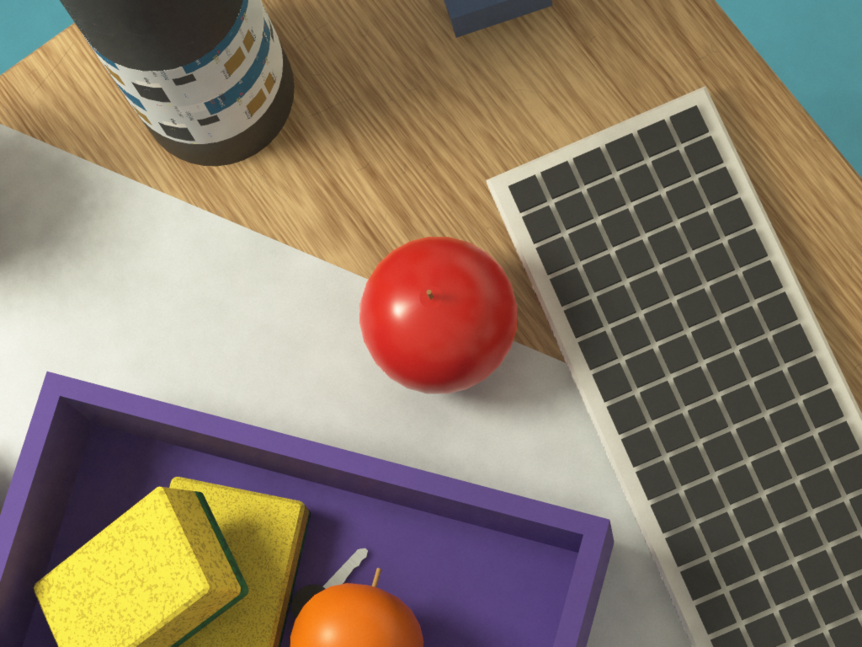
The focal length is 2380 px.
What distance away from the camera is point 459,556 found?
1257 millimetres

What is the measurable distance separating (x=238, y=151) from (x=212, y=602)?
26.4cm

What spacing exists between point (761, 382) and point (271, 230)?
282 mm

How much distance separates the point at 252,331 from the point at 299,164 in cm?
9.8

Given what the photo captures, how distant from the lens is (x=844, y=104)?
2.149 meters

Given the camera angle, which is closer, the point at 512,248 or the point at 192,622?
the point at 192,622

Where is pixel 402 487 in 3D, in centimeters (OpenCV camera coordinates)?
(-1.4, 8.2, 119.8)

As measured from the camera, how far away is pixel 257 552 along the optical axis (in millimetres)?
1244

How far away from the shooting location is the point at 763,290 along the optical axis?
126.0 centimetres

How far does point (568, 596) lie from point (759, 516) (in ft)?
0.401

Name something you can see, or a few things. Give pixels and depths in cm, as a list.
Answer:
- sponge [145,577]: 119.2 cm

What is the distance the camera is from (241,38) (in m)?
1.199

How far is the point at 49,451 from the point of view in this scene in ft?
4.042

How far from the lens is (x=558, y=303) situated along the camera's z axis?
127.3 cm

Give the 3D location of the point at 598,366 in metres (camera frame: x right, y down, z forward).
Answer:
(0.089, 0.023, 1.261)

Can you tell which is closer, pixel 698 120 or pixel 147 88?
pixel 147 88

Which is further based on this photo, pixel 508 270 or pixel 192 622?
pixel 508 270

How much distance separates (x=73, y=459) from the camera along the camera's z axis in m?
1.277
